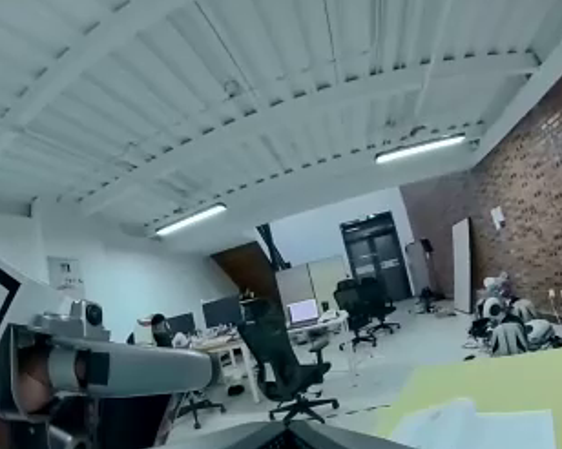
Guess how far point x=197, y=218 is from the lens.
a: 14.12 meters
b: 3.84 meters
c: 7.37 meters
b: 3.84 meters
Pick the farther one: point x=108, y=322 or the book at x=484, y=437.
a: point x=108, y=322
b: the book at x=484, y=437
a: point x=108, y=322
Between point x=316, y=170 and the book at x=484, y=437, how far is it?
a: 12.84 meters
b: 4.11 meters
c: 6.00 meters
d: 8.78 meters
b: 4.11 meters
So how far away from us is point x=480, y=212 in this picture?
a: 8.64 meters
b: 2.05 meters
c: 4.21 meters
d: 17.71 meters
c: 4.21 meters
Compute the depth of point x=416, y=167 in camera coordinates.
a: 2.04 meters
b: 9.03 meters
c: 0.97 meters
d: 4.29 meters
d: 4.29 meters
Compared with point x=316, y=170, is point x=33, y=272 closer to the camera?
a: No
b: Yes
b: Yes
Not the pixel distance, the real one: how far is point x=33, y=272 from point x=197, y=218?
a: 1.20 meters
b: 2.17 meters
b: 2.17 meters
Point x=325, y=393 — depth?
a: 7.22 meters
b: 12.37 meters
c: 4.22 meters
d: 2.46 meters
d: 2.46 meters
